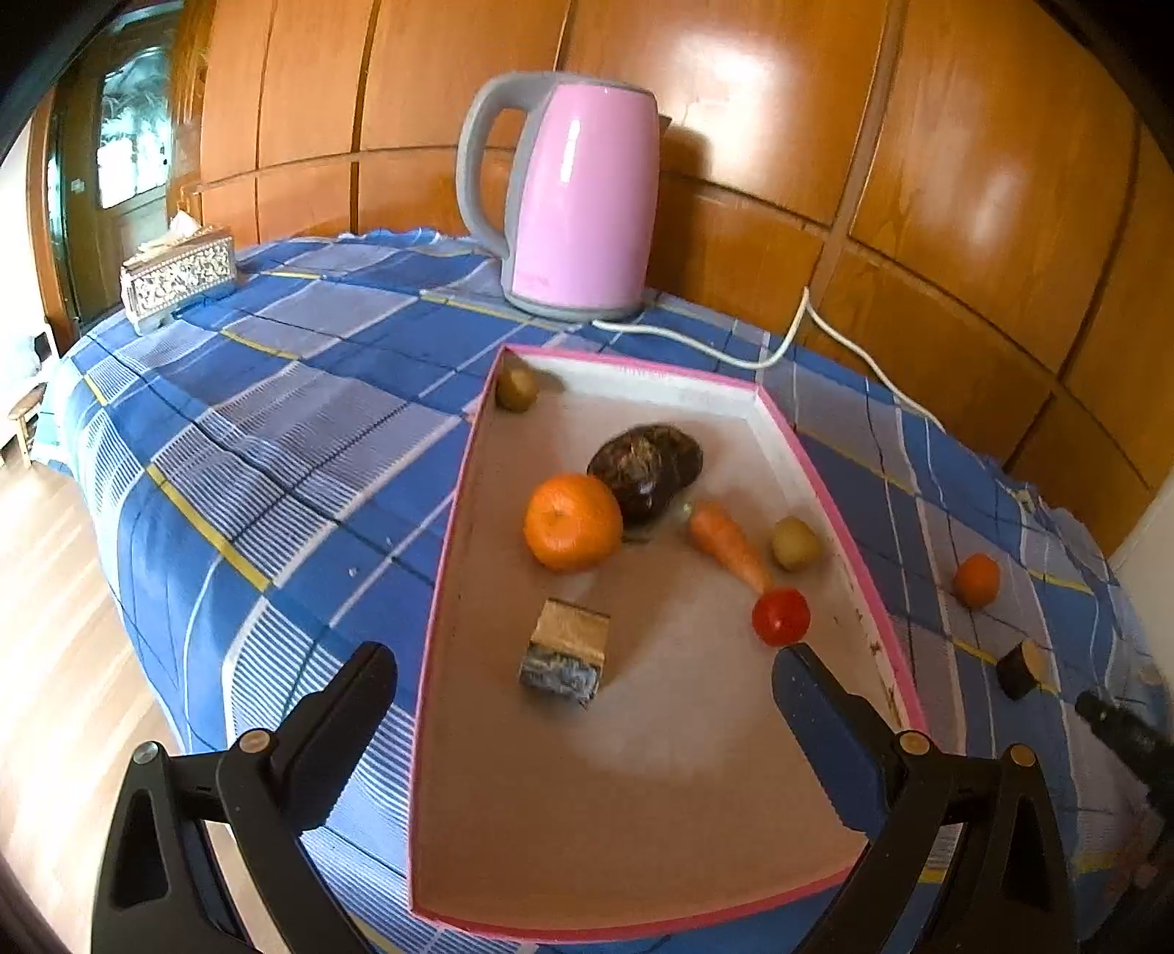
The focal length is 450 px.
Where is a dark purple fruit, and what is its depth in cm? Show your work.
Position in the image: (646, 464)
Opposite edges: (625, 431), (673, 503)
Span in pixels = √((673 − 625)² + (503 − 431)²) = 87 px
Physical span ≈ 4.2 cm
Depth = focal length × physical span ÷ span in pixels = 450 × 4.2 ÷ 87 = 21.7 cm
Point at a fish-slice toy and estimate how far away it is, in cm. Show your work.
Position in the image: (564, 653)
Opposite edges: (553, 693), (583, 607)
Span in pixels = √((583 − 553)² + (693 − 607)²) = 91 px
Physical span ≈ 3.0 cm
Depth = focal length × physical span ÷ span in pixels = 450 × 3.0 ÷ 91 = 14.8 cm
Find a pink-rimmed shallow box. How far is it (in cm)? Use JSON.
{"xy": [468, 471], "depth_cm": 19.7}
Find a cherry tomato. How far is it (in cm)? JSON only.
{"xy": [781, 615], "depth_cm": 17.2}
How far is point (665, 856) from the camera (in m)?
0.12
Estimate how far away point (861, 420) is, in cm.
38.9
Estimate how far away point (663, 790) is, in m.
0.13
